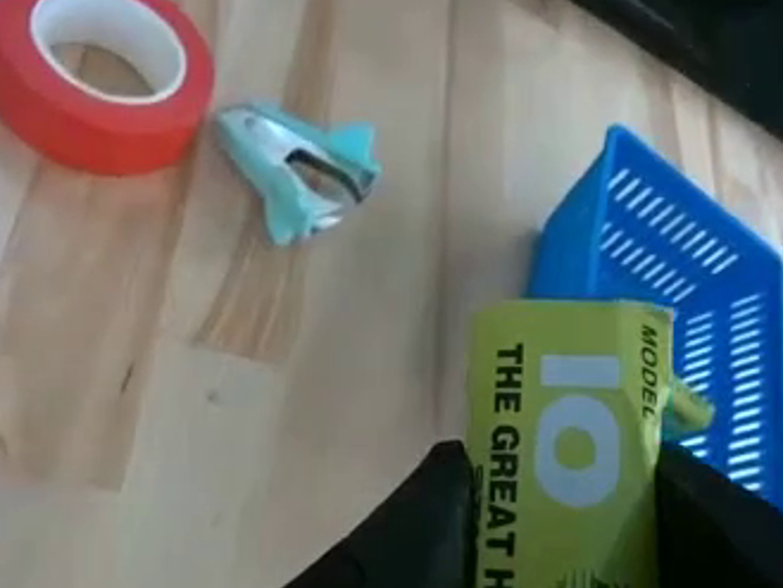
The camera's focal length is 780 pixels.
**Question:** Depth comparison between the small yellow-green stapler box and the red tape roll: which is farther?
[A] the red tape roll
[B] the small yellow-green stapler box
**Answer:** [A] the red tape roll

**Question:** Grasp planning: width of the pale blue stapler remover?
[A] 193 mm
[B] 46 mm
[C] 94 mm
**Answer:** [B] 46 mm

